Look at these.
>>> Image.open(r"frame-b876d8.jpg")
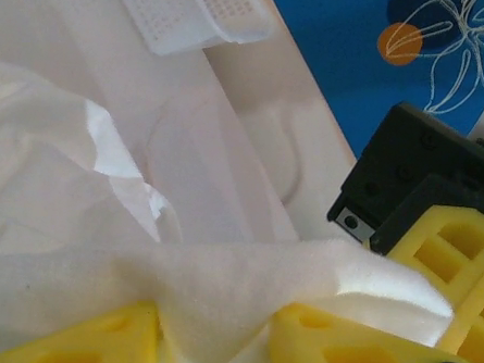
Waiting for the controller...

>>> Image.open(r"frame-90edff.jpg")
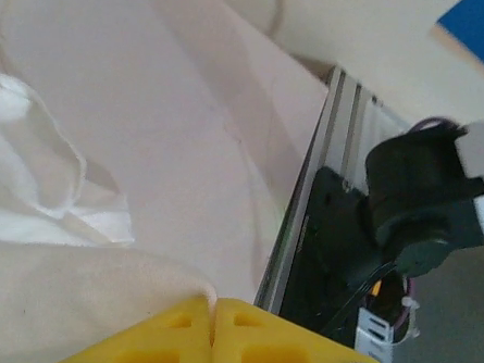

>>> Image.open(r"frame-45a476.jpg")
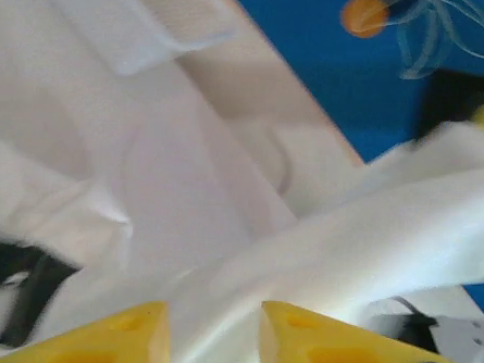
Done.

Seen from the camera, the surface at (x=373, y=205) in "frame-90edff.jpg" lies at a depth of 31.5 centimeters.
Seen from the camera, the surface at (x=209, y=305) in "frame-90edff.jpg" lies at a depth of 8.8 centimeters.
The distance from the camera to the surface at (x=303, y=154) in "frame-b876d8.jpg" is 72.9 centimeters.
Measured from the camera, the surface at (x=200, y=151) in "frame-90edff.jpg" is 37.7 centimeters away.
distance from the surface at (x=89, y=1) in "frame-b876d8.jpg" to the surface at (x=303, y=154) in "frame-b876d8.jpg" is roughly 41.7 centimeters
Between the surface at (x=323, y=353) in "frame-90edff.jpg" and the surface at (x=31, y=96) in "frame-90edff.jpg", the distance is 30.1 centimeters.
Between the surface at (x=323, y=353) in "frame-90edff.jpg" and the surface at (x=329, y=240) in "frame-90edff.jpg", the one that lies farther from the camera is the surface at (x=329, y=240) in "frame-90edff.jpg".
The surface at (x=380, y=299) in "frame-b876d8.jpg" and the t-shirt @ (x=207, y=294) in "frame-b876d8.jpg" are 4.0 centimeters apart.
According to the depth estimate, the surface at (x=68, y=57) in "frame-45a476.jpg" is 48.9 centimeters from the camera.
